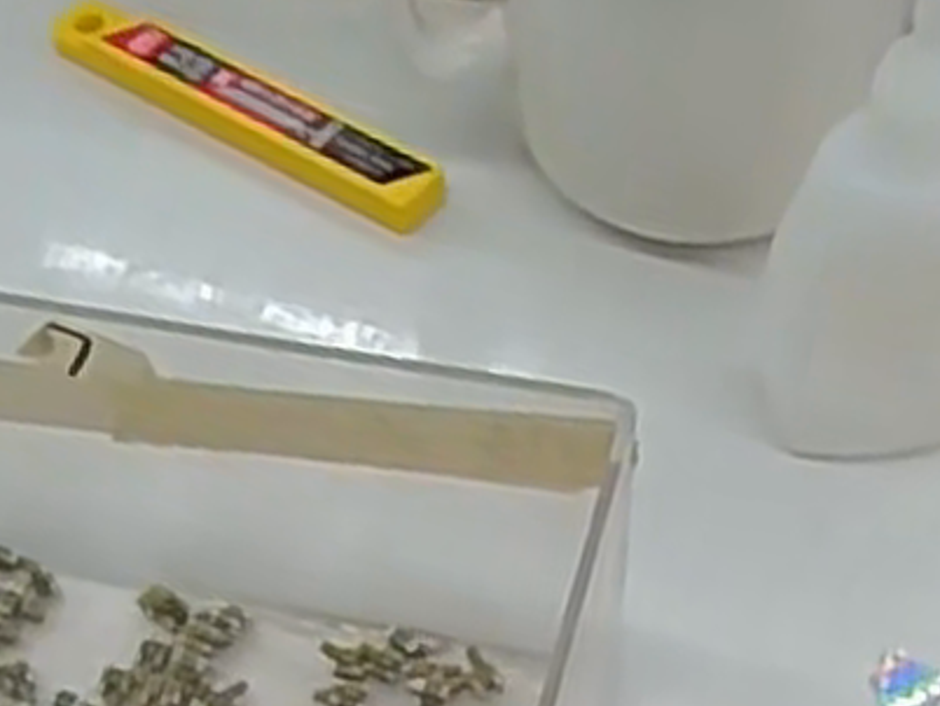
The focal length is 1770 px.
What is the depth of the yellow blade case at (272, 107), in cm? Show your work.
Endpoints: (63, 13), (438, 210)
Real size ≈ 9.2 cm
Apparent size = √((438 − 63)² + (210 − 13)²) = 424 px
Distance = focal length × real size / apparent size = 1770 × 9.2 / 424 = 38.4 cm
